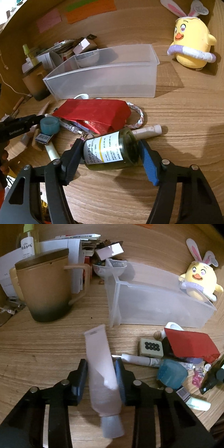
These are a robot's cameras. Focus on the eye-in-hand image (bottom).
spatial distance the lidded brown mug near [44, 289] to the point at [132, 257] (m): 0.333
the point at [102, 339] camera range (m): 0.138
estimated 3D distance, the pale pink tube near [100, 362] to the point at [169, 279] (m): 0.311
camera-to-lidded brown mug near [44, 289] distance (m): 0.114
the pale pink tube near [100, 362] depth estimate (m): 0.117
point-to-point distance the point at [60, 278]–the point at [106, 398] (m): 0.161
